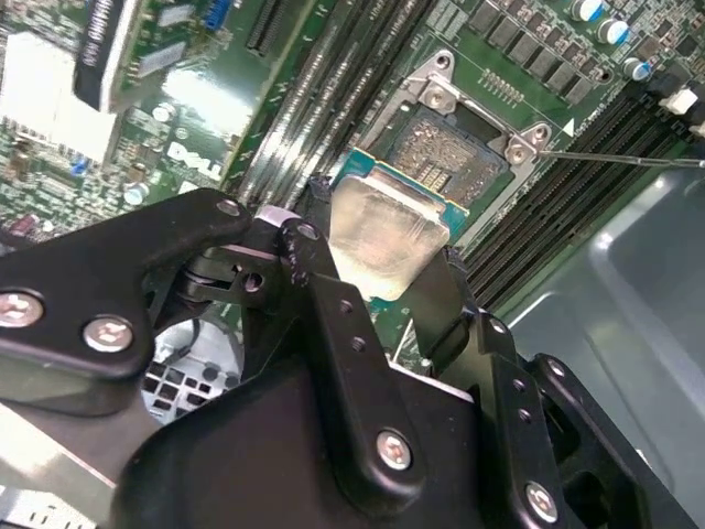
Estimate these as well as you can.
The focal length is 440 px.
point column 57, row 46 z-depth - 176 mm
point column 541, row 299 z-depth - 242 mm
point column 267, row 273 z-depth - 105 mm
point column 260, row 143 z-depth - 196 mm
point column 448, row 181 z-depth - 207 mm
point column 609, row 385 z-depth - 183 mm
